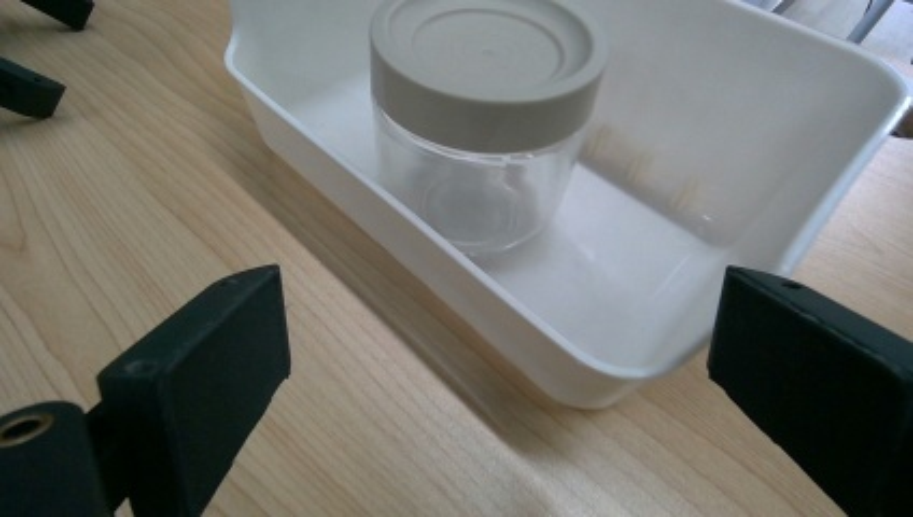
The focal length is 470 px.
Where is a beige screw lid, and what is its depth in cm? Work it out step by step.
Location: (485, 65)
Edges: (371, 76), (599, 76)
Size in pixels = 599 - 371 = 228 px
True size ≈ 7.1 cm
Distance from the camera = focal length · true size / size in pixels = 470 · 7.1 / 228 = 14.6 cm
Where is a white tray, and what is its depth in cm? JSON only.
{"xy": [750, 110], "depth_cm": 19.0}
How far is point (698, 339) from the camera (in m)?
0.128
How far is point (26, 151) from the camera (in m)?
0.235
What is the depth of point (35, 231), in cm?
20.6
